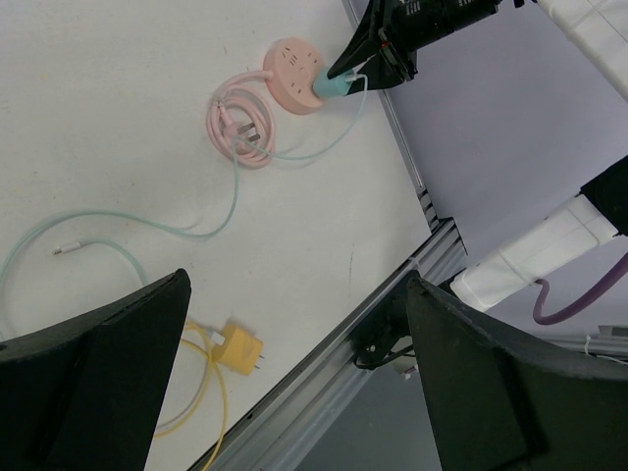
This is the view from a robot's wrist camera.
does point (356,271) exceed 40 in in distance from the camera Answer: No
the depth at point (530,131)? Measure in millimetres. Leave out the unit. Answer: 637
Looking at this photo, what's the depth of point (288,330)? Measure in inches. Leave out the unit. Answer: 19.6
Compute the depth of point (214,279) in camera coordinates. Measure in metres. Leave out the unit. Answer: 0.437
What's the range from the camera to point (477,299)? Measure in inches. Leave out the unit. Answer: 19.4
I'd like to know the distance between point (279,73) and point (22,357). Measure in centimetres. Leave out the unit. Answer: 49.7
